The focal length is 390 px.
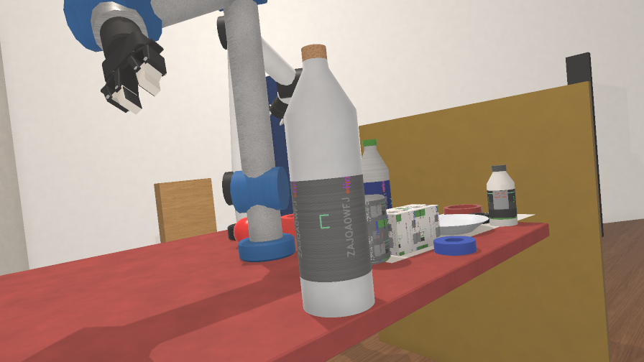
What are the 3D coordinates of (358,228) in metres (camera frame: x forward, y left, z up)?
(0.440, -0.041, -0.053)

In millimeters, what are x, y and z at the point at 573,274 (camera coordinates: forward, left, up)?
(1127, -731, -273)

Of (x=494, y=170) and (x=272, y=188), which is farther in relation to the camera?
(x=494, y=170)

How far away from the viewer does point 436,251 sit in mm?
669

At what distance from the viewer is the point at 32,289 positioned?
0.70 m

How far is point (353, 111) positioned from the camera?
0.45 metres

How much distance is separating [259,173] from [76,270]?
0.46 meters

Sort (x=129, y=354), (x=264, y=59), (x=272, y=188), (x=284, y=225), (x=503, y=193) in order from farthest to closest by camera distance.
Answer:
1. (x=264, y=59)
2. (x=284, y=225)
3. (x=503, y=193)
4. (x=272, y=188)
5. (x=129, y=354)

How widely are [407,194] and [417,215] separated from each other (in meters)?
0.84

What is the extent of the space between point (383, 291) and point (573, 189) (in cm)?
88.5

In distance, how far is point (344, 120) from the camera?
1.419 feet

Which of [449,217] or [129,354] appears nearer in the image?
[129,354]

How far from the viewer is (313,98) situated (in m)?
0.43

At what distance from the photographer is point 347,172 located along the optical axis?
0.43 meters

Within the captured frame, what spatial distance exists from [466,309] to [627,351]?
0.63 m

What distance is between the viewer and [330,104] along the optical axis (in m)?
0.43

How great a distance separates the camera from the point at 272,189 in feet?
2.42

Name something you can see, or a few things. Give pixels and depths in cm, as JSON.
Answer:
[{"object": "plate", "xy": [460, 221], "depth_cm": 89.5}, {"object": "box", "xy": [412, 228], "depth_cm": 69.6}, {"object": "bottle", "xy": [501, 197], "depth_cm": 84.0}]
